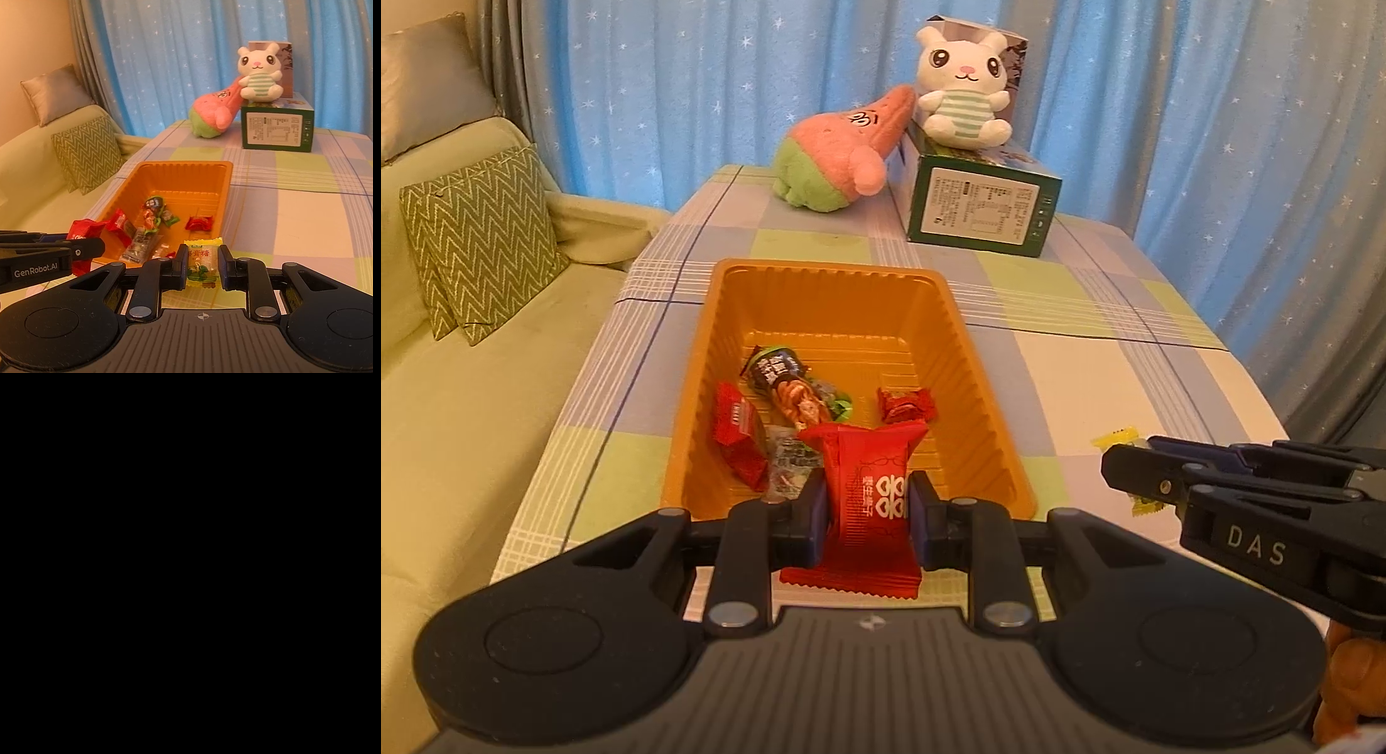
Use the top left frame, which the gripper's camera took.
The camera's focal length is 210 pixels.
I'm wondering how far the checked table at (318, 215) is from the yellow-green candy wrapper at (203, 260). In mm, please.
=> 328
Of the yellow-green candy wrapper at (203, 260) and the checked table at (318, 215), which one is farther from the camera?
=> checked table
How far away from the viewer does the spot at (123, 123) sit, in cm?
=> 150.4
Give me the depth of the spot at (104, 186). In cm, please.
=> 122.4
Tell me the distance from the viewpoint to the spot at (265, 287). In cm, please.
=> 6.7
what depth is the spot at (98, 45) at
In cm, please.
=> 115.1
